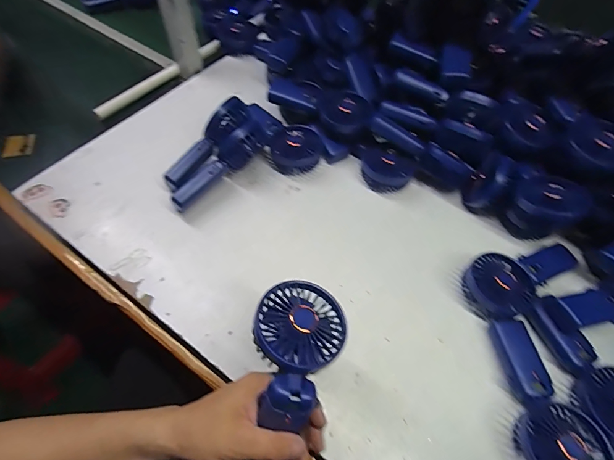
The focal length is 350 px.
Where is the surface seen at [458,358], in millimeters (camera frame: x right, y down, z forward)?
(190, 161, 437)

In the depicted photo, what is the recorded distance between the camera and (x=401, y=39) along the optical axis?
603 mm

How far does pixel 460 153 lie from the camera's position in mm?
560

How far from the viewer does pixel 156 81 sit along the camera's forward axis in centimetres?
72.6

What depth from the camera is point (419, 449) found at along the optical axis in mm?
383

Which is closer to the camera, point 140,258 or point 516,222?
point 140,258

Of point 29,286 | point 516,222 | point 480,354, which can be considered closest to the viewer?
point 480,354

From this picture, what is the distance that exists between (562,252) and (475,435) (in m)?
0.30

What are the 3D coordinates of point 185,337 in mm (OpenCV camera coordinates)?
(-153, 135, 437)

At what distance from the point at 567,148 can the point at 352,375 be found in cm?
44.9

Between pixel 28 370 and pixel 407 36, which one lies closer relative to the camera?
pixel 407 36

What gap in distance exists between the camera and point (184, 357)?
445mm

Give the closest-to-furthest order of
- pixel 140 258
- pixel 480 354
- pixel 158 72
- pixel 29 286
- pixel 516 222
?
pixel 480 354 → pixel 140 258 → pixel 516 222 → pixel 158 72 → pixel 29 286

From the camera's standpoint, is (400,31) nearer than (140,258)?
No

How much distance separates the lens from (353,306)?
46.8 centimetres

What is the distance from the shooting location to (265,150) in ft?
1.96

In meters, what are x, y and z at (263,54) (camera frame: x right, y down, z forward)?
(-0.094, -0.378, 0.750)

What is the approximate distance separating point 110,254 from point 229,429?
31.6 centimetres

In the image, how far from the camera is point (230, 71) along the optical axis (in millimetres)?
752

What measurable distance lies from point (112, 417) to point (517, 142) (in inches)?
24.72

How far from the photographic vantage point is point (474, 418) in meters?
0.40

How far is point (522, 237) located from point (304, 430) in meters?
0.45

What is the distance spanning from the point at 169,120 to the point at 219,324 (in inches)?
16.06
